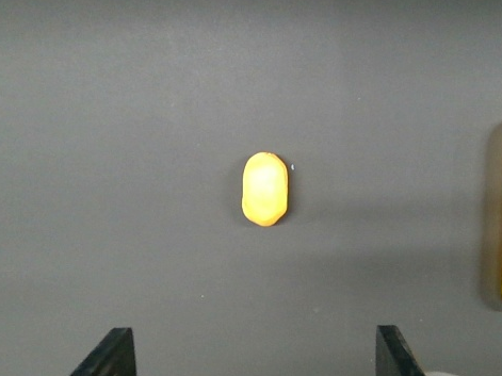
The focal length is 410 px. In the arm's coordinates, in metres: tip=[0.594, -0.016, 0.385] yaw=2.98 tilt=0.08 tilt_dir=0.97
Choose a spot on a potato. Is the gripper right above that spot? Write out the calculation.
Potato: at (265, 190)
Going straight down, the gripper lands at: (283, 204)
Error right in the image ≈ -0.020 m
Error up in the image ≈ 0.019 m
Image right, in the arm's axes = (cos(yaw), sin(yaw)) = (cos(2.98), sin(2.98)) = (-0.987, 0.161)
Image up, in the arm's axes = (-sin(yaw), cos(yaw)) = (-0.161, -0.987)
Move = error right · image right + error up · image up = -0.020 · (-0.987, 0.161) + 0.019 · (-0.161, -0.987) = (0.017, -0.022) m
New position = tip + move = (0.594, -0.016) + (0.017, -0.022) = (0.611, -0.038) m
Distance to move = √(0.017² + (-0.022)²) = 0.028 m
Lined up (within 0.02 m)? 0.028 ≥ 0.02, so no
